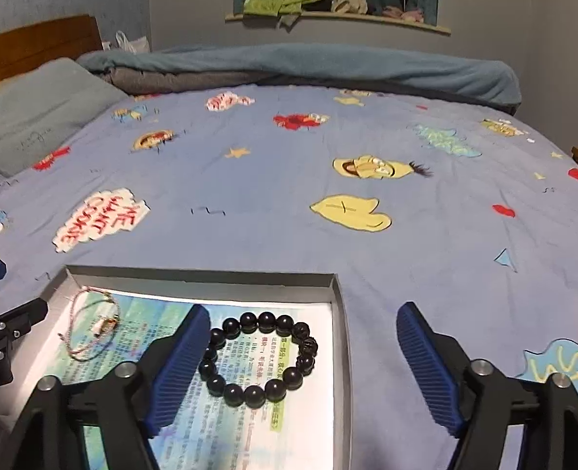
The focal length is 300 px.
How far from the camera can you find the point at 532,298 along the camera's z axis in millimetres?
227

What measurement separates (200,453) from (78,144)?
80.7cm

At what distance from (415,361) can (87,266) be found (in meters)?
0.310

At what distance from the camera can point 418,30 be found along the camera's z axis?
1628mm

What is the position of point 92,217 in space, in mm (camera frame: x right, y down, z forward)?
(-301, -26, 387)

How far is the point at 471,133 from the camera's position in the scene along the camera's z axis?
602 mm

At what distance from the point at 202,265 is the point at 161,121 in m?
0.598

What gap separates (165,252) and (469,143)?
62.5 cm

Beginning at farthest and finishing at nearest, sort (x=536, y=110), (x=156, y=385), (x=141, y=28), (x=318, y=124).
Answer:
(x=141, y=28), (x=536, y=110), (x=318, y=124), (x=156, y=385)

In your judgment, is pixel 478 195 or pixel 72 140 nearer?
pixel 478 195

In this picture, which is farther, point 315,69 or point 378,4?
point 378,4

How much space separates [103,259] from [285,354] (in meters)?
0.253

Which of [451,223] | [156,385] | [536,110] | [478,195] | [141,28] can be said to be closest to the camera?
[156,385]

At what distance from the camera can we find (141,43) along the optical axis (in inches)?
60.93

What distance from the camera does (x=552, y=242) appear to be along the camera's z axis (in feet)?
0.944

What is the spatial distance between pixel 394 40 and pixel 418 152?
1.792 meters

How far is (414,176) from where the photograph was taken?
1.431 feet

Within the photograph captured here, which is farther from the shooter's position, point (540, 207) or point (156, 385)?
point (540, 207)

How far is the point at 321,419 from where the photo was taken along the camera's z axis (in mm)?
170

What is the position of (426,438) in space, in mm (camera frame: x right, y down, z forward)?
(89, 135, 150)

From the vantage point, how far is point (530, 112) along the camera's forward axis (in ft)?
4.909

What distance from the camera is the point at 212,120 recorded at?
2.305ft

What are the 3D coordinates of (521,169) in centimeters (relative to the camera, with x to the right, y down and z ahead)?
(46.4, -13.2, 46.0)
